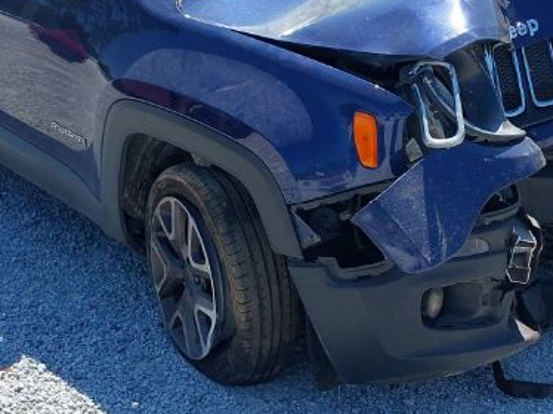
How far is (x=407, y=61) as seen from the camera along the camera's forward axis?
3420 mm

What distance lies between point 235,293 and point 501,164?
3.15 feet

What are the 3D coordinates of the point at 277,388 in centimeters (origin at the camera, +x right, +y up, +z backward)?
(0, -64, -401)

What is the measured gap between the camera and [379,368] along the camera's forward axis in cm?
354

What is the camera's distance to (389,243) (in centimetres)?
323

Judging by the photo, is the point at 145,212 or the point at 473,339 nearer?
the point at 473,339

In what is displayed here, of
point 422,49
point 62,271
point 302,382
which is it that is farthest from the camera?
point 62,271

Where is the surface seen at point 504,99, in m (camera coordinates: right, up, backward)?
(0.82, 0.38, -4.09)

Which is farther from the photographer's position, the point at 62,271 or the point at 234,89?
the point at 62,271

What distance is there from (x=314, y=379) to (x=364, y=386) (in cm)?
19

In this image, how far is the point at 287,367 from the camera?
3990 mm

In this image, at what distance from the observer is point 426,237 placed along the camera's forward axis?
3209 mm

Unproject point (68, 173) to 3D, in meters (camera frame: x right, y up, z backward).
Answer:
(-0.84, 0.13, -4.55)

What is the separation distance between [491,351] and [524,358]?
704 millimetres

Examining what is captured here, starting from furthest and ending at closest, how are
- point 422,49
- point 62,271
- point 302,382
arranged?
point 62,271 > point 302,382 > point 422,49

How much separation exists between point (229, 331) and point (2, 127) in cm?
177

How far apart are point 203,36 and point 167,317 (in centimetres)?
109

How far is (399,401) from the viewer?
394 cm

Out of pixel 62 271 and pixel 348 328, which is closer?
pixel 348 328

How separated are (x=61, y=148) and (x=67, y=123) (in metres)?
0.14

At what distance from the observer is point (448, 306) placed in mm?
3573

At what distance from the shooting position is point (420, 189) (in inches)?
128

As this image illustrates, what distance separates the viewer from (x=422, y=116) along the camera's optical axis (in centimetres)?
335
